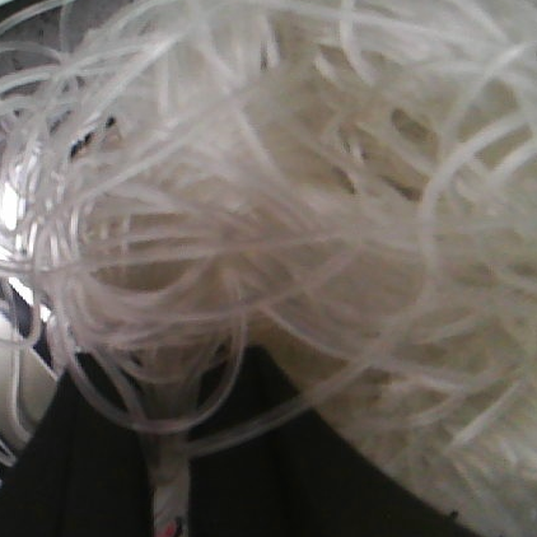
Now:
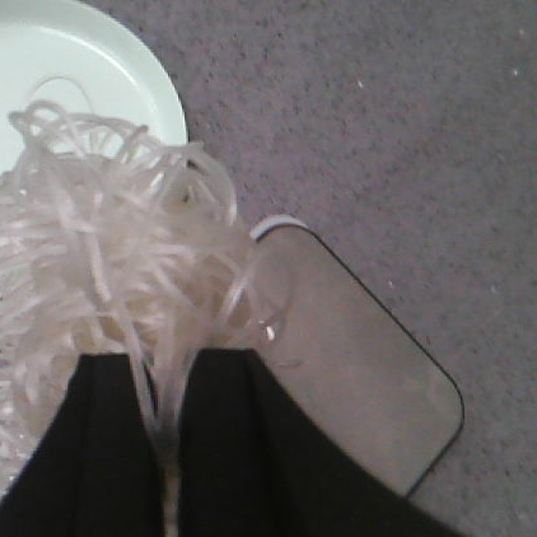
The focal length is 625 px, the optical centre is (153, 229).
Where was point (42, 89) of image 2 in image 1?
out of view
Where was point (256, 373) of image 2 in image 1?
on the gripper
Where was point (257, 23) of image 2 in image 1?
out of view
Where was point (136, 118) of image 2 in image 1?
out of view
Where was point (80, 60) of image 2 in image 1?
out of view
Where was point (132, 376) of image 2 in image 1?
on the gripper
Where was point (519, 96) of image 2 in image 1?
out of view
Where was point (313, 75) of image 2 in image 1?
out of view
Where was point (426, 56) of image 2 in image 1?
out of view
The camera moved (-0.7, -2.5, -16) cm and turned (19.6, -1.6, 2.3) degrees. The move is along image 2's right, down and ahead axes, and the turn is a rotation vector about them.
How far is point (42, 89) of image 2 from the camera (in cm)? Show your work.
Match in image 1: out of view, so can't triangulate
Estimated depth ~ 37.8 cm
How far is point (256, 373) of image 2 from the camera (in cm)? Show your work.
Match in image 1: it moves with the camera, so can't triangulate
Estimated depth ~ 9.8 cm
